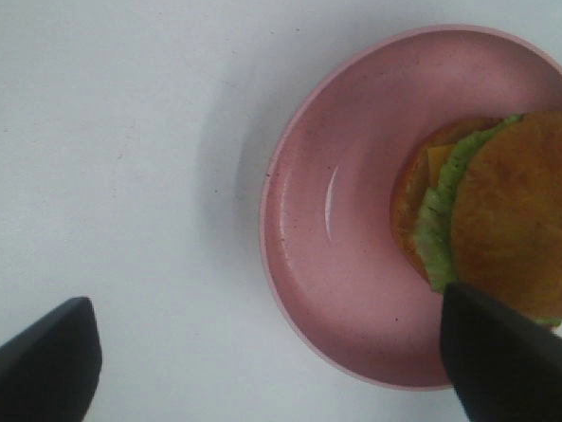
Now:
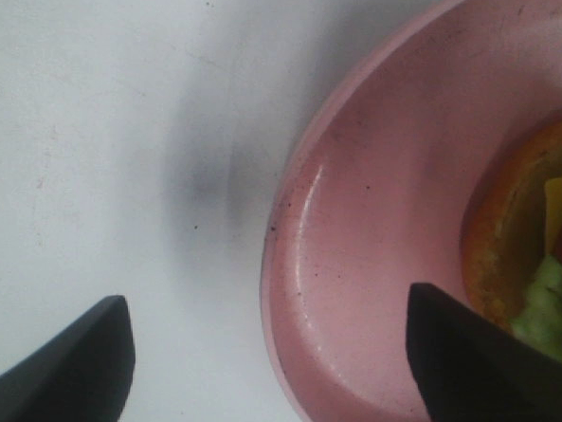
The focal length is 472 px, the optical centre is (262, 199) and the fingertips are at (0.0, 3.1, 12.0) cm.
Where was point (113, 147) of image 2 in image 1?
[168, 134]
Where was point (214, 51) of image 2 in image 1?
[235, 79]
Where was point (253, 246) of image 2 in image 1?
[253, 205]
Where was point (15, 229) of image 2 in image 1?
[101, 185]
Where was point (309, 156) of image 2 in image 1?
[289, 141]
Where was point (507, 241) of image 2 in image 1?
[413, 195]
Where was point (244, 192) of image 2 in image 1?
[249, 168]
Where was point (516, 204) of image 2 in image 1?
[417, 172]
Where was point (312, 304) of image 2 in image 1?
[291, 248]
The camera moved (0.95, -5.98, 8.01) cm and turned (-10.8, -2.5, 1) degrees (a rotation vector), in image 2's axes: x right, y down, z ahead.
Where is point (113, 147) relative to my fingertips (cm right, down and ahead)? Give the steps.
In image 1: (168, 134)
Lens distortion: small
Corrected for the turn = (168, 134) rotated by (10.8, 2.5, -1) degrees = (184, 42)
Shift in y = 42 - 147 = -105 px
Pixels from centre = 42 - 199 = -157 px
Depth = (focal length * move down - pixels from centre * move ahead) / shift = (472 * (-5.98) - (-157) * 8.01) / (-105) = (-2822.56 - (-1257.57)) / (-105) = -1564.99 / (-105) = 14.9 cm
Right of the camera = (x - centre x) * depth / focal length = (113 - 262) * 14.9 / 472 = -4.7 cm
Down from the camera = (y - centre y) * depth / focal length = (147 - 199) * 14.9 / 472 = -1.6 cm
Offset = (right, down, depth) - fingertips = (-4.7, -1.6, 14.9) - (0.0, 3.1, 12.0) = (-4.7, -4.7, 2.9) cm
Is that point where the fingertips would close? no
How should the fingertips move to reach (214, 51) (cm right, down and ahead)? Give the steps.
In image 1: (235, 79)
Lens distortion: small
Corrected for the turn = (235, 79) rotated by (10.8, 2.5, -1) degrees = (251, -21)
Shift in y = -21 - 51 = -72 px
Pixels from centre = -21 - 199 = -220 px
Depth = (focal length * move down - pixels from centre * move ahead) / shift = (472 * (-5.98) - (-220) * 8.01) / (-72) = (-2822.56 - (-1762.2)) / (-72) = -1060.36 / (-72) = 14.7 cm
Right of the camera = (x - centre x) * depth / focal length = (214 - 262) * 14.7 / 472 = -1.5 cm
Down from the camera = (y - centre y) * depth / focal length = (51 - 199) * 14.7 / 472 = -4.6 cm
Offset = (right, down, depth) - fingertips = (-1.5, -4.6, 14.7) - (0.0, 3.1, 12.0) = (-1.5, -7.7, 2.7) cm
Is that point where the fingertips would close? no
